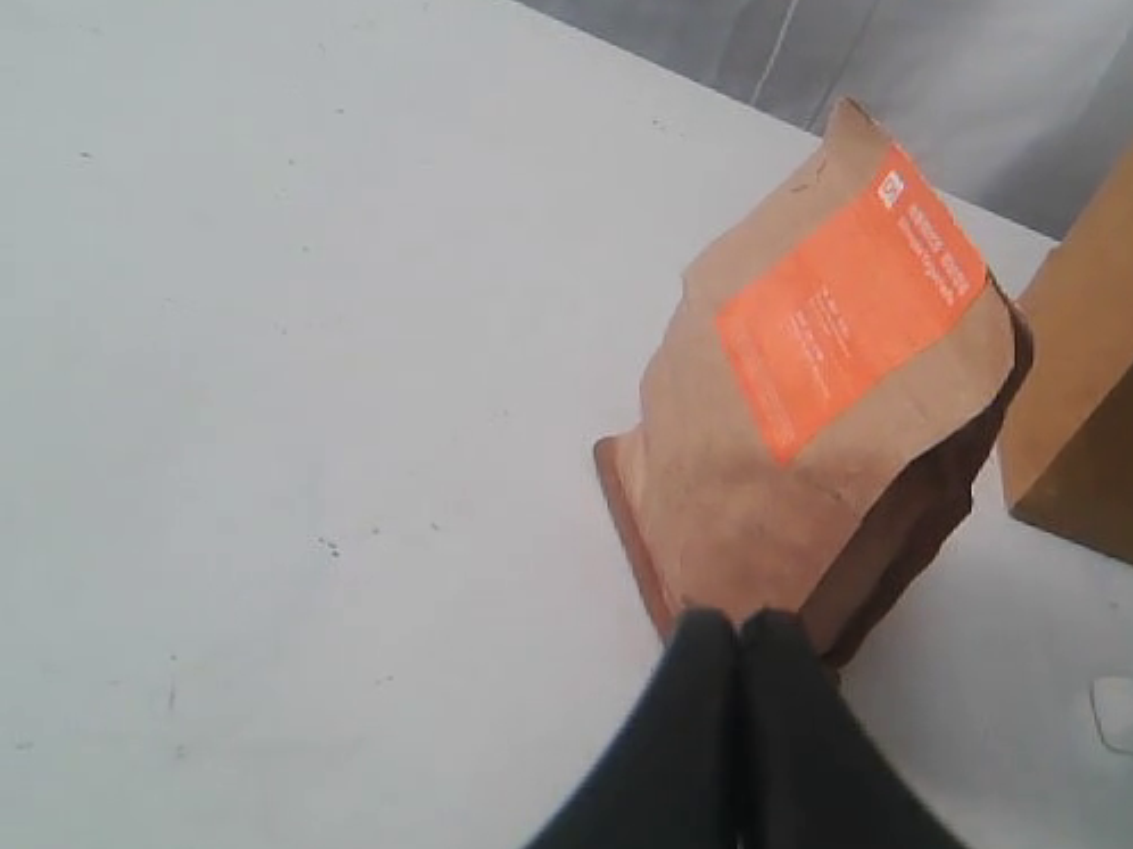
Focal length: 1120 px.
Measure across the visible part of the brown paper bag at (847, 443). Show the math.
Actual span ≈ 12.4 cm
Edges: (680, 303), (950, 529)
Span in the image = √((950 - 680)² + (529 - 303)²) = 352 px
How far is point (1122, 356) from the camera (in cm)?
45.6
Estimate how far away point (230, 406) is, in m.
0.39
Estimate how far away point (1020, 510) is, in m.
0.53
